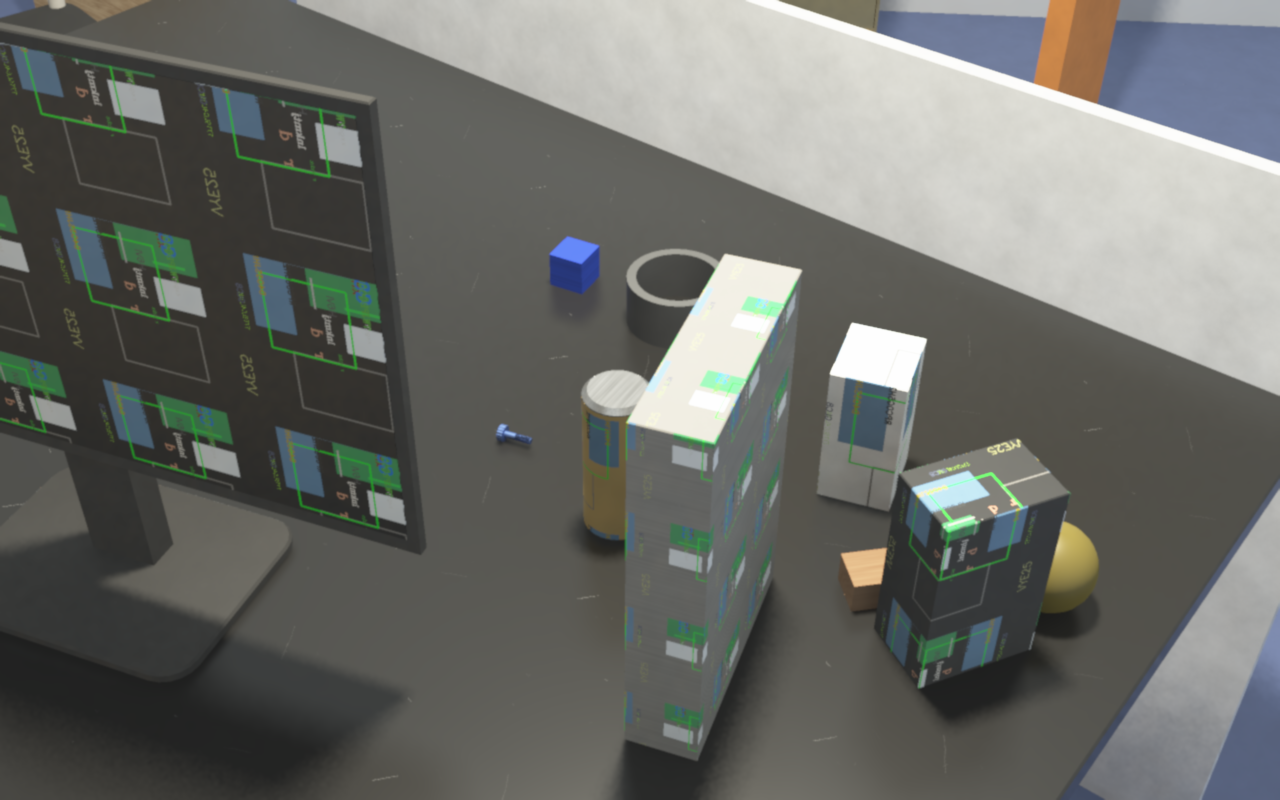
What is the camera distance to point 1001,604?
3.384ft

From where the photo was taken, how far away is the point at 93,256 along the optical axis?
926 mm

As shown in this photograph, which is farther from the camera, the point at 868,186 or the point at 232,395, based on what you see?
the point at 868,186

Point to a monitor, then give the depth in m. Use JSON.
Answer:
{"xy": [189, 341], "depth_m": 0.941}

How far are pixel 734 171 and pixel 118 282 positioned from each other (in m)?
0.968

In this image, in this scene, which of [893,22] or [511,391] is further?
[893,22]

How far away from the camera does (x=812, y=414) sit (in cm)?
128.9

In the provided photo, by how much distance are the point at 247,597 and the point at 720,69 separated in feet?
2.909

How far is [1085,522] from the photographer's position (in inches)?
46.75

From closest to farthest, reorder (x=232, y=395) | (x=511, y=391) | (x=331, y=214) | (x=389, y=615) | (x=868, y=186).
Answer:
(x=331, y=214)
(x=232, y=395)
(x=389, y=615)
(x=511, y=391)
(x=868, y=186)

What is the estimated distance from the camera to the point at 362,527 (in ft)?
3.250

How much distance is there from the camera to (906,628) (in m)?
1.046

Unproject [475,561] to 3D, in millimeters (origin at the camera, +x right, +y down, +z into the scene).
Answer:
(-127, 124, 1147)

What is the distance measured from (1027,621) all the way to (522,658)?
361 millimetres

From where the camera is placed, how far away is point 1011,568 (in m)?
1.010

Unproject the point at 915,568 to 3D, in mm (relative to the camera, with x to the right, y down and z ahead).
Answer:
(187, 114, 1011)

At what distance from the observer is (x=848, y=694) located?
1049 mm

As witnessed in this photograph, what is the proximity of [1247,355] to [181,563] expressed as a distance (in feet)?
3.334
